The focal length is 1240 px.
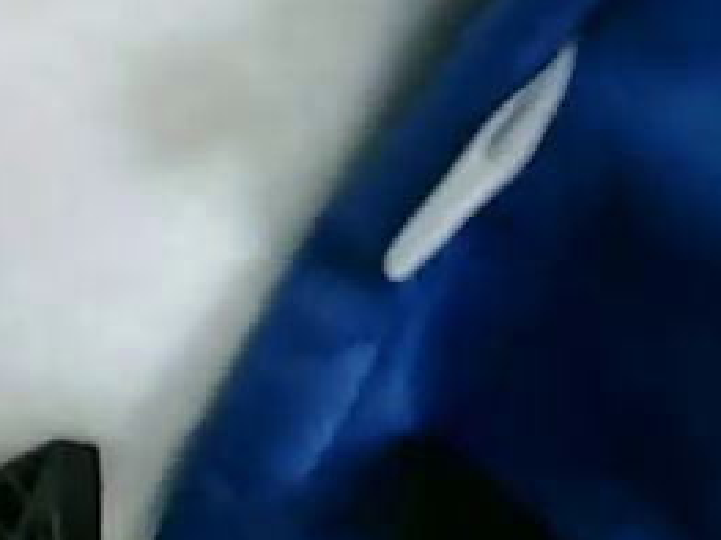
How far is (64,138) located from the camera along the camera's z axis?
0.10m

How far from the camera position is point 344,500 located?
13.1 centimetres

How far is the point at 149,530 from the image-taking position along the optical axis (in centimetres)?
13.1

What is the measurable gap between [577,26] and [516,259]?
26 millimetres

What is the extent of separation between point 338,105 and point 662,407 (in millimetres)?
49

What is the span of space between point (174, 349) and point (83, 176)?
0.074 feet

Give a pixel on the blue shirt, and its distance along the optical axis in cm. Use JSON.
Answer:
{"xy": [656, 250], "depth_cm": 12.4}

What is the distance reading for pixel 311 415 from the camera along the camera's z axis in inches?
4.79

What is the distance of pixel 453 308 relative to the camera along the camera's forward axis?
0.13 meters

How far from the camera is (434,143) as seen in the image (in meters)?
0.11

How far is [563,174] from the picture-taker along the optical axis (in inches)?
4.76

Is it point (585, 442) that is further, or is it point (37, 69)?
point (585, 442)

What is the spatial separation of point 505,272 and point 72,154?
4.8cm

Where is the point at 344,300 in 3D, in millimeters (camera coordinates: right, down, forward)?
(-1, 3, 116)

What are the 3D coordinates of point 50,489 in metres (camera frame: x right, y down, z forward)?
(-0.029, 0.021, 0.114)

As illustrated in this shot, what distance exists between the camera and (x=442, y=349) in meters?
0.13
